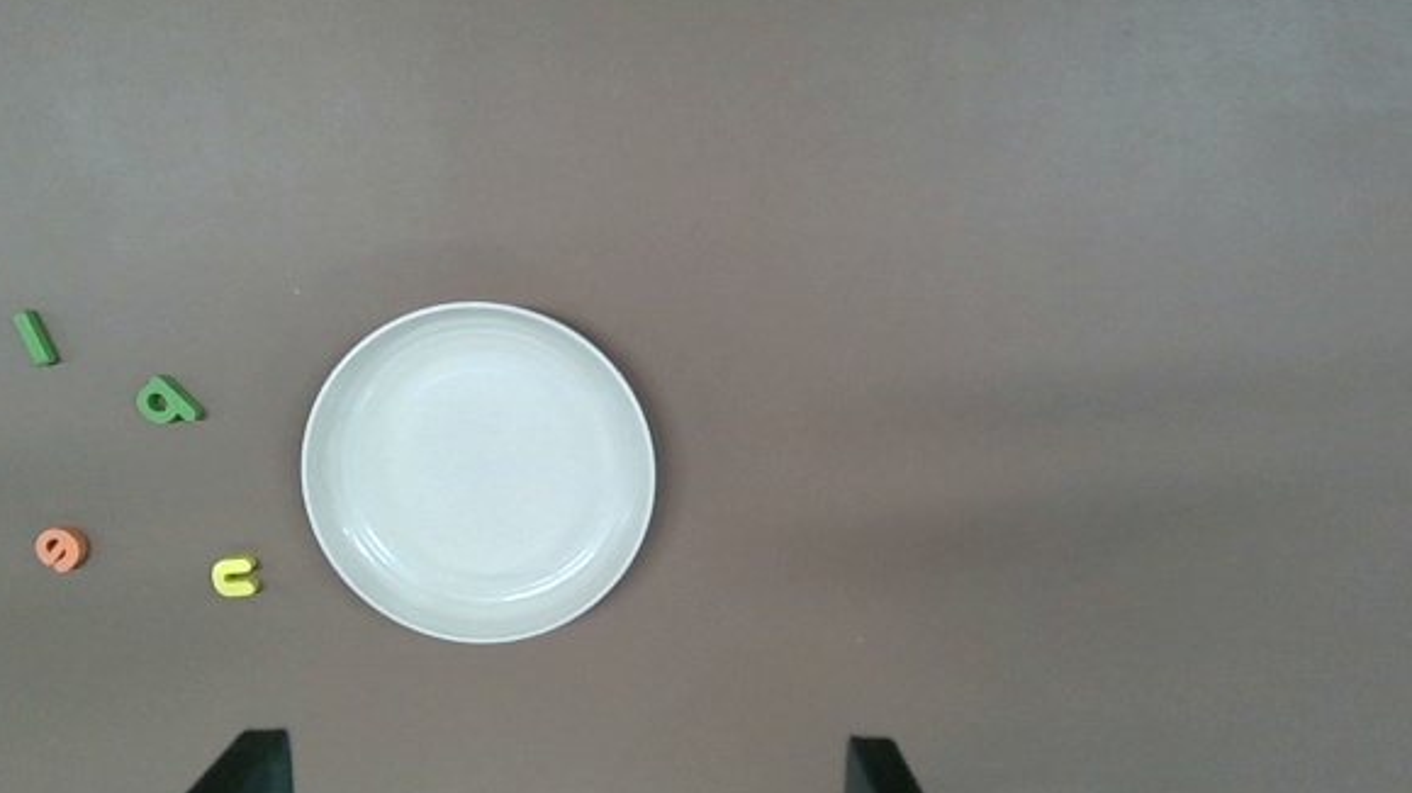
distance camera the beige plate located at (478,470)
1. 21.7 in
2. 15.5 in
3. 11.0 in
1
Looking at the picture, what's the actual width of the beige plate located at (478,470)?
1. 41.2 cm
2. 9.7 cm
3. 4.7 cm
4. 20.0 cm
4
